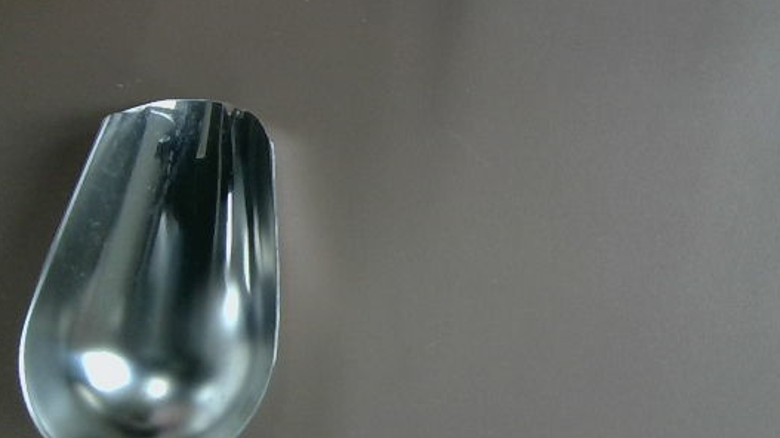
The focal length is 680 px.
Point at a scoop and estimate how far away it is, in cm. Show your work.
Position in the image: (153, 290)
Edge pixels: (44, 265), (277, 343)
Size in pixels = sqrt((277 - 44)^2 + (343 - 265)^2) = 246 px
Physical size: about 9.5 cm
Distance = focal length * physical size / size in pixels = 680 * 9.5 / 246 = 26.3 cm
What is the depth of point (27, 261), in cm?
29.8
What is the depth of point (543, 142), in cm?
30.0
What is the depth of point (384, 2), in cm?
29.6
